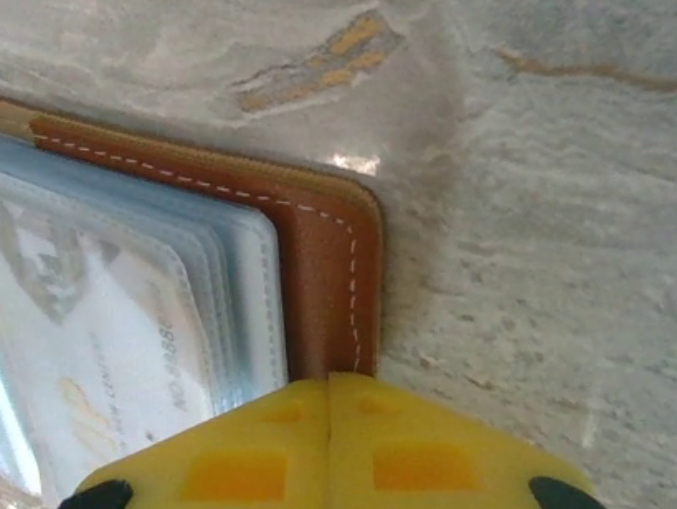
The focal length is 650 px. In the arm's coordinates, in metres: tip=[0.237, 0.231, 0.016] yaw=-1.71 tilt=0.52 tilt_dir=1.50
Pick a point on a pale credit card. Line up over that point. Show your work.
Pale credit card: at (81, 313)
Spot straight below the gripper: (346, 385)
Offset right in the image ~ -0.040 m
Offset up in the image ~ 0.007 m
Image right, in the arm's axes = (cos(yaw), sin(yaw)) = (cos(-1.71), sin(-1.71)) = (-0.139, -0.990)
Image up, in the arm's axes = (-sin(yaw), cos(yaw)) = (0.990, -0.139)
Move = offset right * image right + offset up * image up = -0.040 * (-0.139, -0.990) + 0.007 * (0.990, -0.139) = (0.012, 0.039) m
New position = tip + move = (0.237, 0.231) + (0.012, 0.039) = (0.249, 0.270) m
Length of the move = sqrt(0.012**2 + 0.039**2) = 0.041 m
Already lined up (within 0.02 m)? 0.041 >= 0.02, so no
